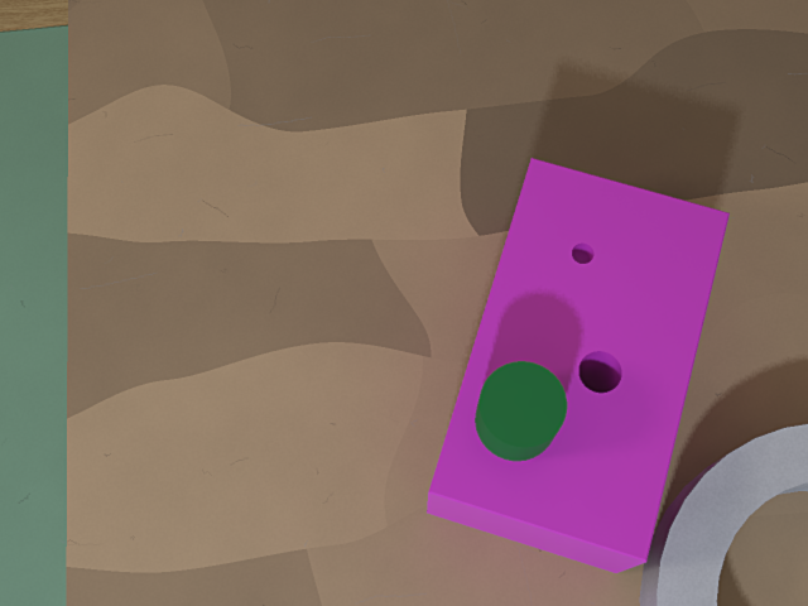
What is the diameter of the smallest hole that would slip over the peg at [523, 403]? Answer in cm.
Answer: 2
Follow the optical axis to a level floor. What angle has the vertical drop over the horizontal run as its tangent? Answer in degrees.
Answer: 72
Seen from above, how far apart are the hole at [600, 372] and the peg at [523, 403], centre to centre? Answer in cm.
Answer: 3
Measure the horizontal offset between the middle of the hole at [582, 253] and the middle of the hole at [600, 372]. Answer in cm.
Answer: 4
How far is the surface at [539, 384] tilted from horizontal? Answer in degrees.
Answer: 0
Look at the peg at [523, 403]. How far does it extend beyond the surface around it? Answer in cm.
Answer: 2
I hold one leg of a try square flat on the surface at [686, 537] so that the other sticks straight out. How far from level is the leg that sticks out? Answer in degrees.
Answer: 90
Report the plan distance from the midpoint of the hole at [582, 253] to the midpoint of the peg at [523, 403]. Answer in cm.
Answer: 5
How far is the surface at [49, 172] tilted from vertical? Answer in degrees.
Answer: 90
